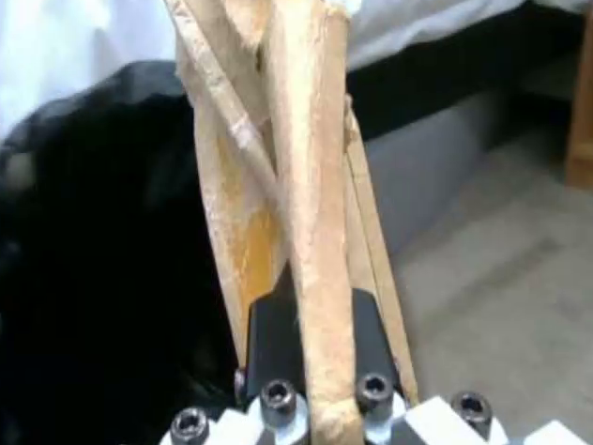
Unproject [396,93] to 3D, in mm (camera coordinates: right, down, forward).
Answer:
(173, -168, 820)

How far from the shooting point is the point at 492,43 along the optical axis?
930mm

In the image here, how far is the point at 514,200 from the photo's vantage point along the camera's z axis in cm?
103.5

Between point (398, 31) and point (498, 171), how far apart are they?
571 mm

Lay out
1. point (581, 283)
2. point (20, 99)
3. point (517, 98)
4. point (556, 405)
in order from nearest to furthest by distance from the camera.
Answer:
point (20, 99)
point (556, 405)
point (581, 283)
point (517, 98)

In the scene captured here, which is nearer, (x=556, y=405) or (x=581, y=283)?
(x=556, y=405)

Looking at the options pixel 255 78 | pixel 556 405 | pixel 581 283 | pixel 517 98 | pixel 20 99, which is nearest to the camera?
pixel 255 78

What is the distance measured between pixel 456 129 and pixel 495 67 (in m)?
0.116

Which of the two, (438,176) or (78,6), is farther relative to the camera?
(438,176)

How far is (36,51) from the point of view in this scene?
0.430 metres

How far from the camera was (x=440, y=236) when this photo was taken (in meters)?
0.945

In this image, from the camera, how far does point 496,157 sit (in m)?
1.209

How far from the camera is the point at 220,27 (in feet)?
0.442

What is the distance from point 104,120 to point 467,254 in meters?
0.770

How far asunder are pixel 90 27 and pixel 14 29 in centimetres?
6.8

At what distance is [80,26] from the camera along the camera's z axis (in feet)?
1.471

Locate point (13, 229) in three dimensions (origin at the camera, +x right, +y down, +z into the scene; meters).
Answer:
(-0.160, 0.003, 0.252)

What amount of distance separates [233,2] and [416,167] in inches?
31.43

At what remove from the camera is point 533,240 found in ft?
2.984

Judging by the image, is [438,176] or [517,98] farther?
[517,98]

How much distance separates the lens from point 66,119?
9.77 inches

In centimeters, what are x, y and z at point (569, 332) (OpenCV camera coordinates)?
(40.9, 12.5, 71.4)

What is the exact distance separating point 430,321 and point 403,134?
25.5 cm
